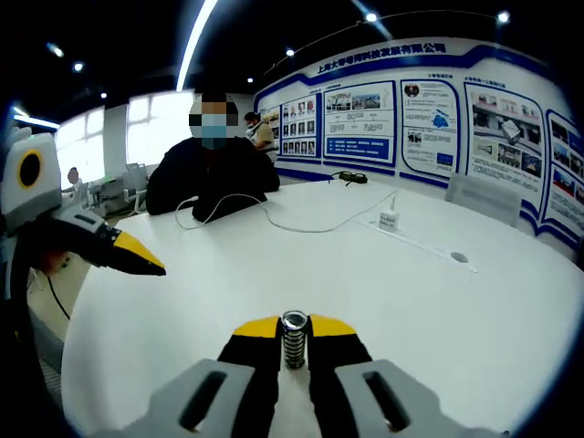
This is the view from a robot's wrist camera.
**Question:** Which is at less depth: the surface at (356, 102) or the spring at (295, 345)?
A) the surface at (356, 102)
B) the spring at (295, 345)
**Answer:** B) the spring at (295, 345)

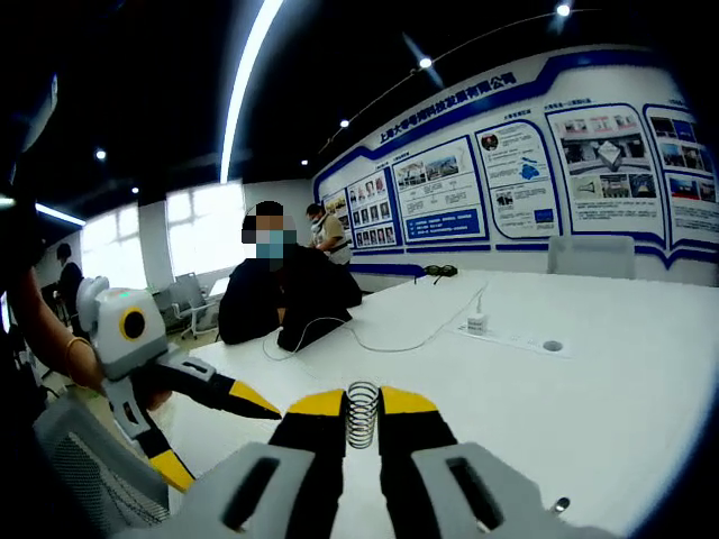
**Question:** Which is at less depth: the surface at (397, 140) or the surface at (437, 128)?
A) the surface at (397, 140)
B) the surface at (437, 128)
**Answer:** B) the surface at (437, 128)

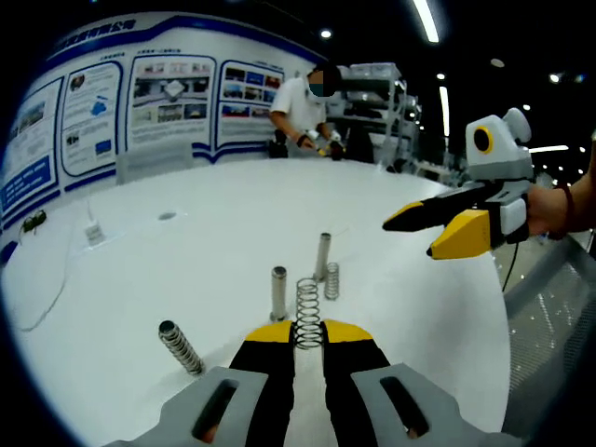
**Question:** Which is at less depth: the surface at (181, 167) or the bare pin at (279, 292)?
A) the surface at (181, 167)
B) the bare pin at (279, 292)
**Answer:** B) the bare pin at (279, 292)

